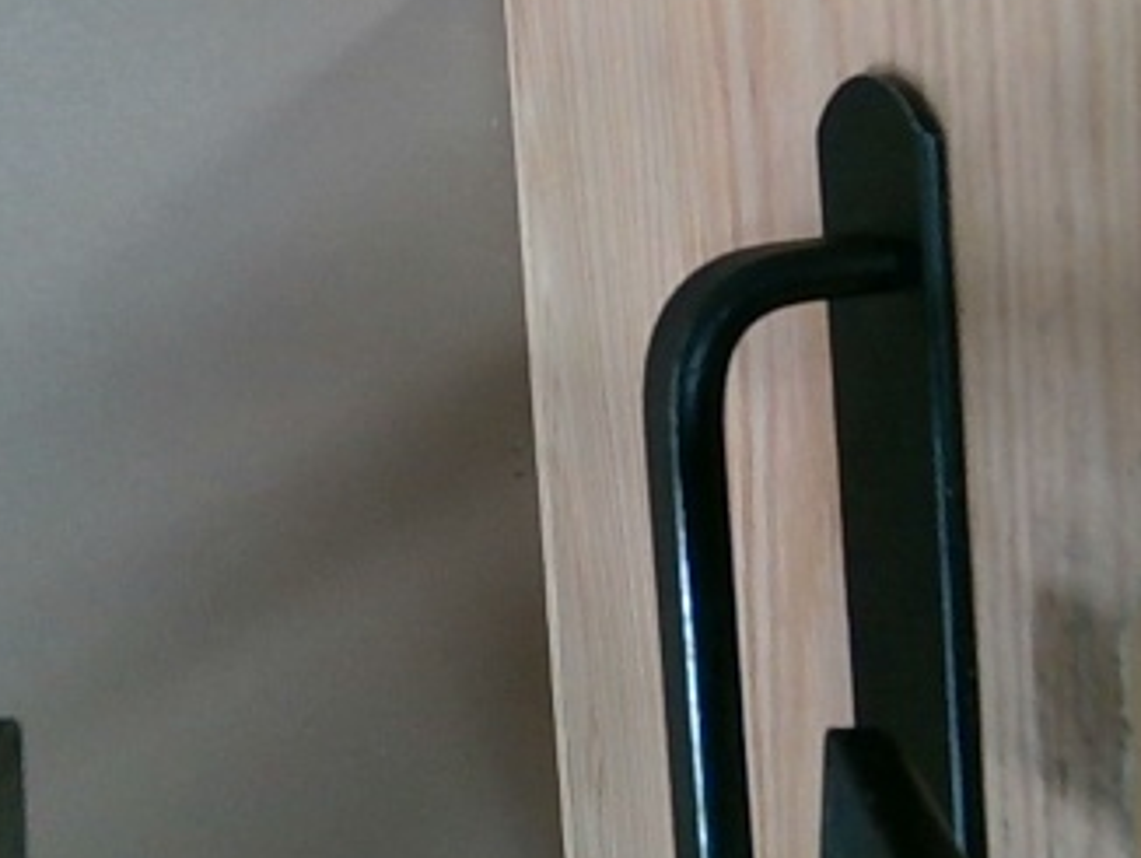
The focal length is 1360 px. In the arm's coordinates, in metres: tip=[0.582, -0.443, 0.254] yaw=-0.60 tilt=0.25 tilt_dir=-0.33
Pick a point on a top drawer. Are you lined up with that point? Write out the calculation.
Top drawer: pixel (1065, 264)
Where the gripper would land: (273, 341)
Offset right in the image ≈ 0.062 m
Offset up in the image ≈ 0.052 m
Image right, in the arm's axes = (cos(yaw), sin(yaw)) = (cos(-0.60), sin(-0.60)) = (0.825, -0.565)
Image up, in the arm's axes = (-sin(yaw), cos(yaw)) = (0.565, 0.825)
Move = offset right × image right + offset up × image up = 0.062 × (0.825, -0.565) + 0.052 × (0.565, 0.825) = (0.081, 0.008) m
New position = tip + move = (0.582, -0.443) + (0.081, 0.008) = (0.663, -0.435) m
Distance to move = √(0.081² + 0.008²) = 0.081 m
Lined up (within 0.02 m)? 0.081 ≥ 0.02, so no
